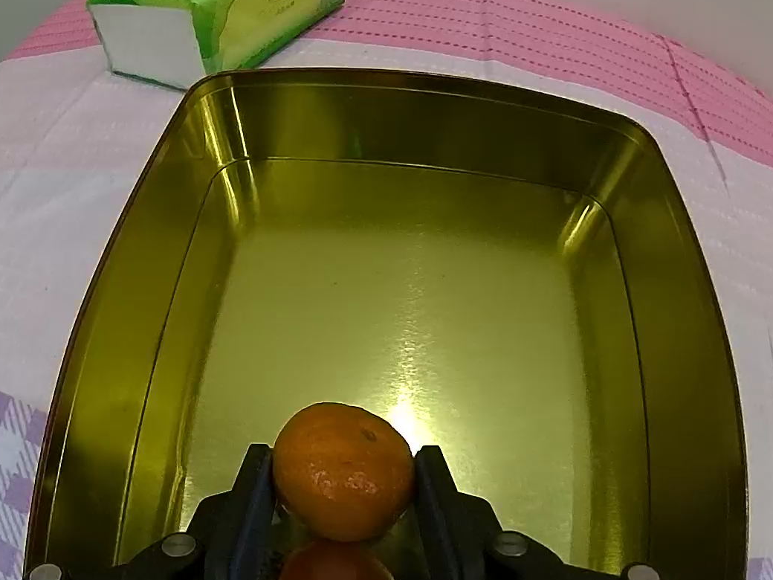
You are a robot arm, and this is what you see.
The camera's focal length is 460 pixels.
The width of the orange located at (x=341, y=465) is 1.4 inches.
Along the camera's viewing axis, the green tissue pack is 6.7 inches out.
Depth-wise, of the orange located at (x=341, y=465) and the tray, the nearer is the orange.
